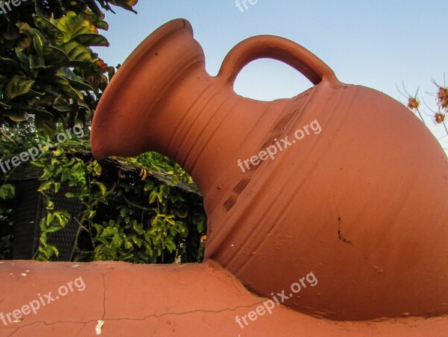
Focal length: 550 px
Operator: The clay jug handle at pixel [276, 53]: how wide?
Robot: approx. 1.0 inches
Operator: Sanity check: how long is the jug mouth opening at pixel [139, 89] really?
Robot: approx. 6.6 inches
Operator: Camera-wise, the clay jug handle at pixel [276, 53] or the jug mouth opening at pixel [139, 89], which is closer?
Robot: the jug mouth opening
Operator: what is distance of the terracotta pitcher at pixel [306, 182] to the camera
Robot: approx. 20.5 inches
